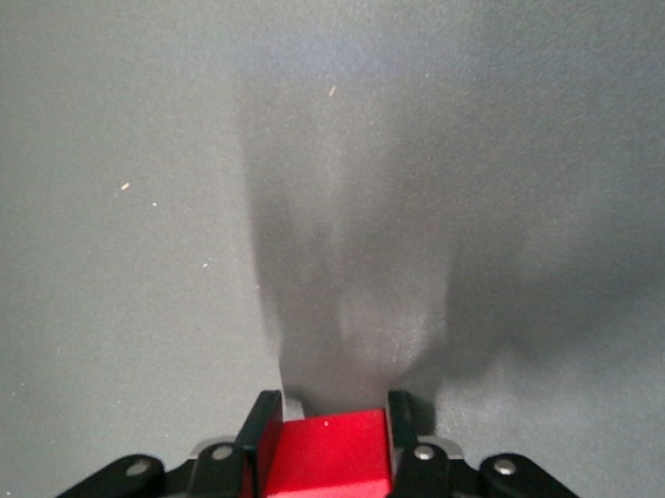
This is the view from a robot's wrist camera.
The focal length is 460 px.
range to the point at 49,259: 17.6cm
range to the point at 63,340: 18.5cm
depth gap the point at 115,48 vs the point at 647,177: 3.3cm
depth to the point at 568,295: 12.6cm
d(the point at 568,295, the point at 49,259): 18.1cm
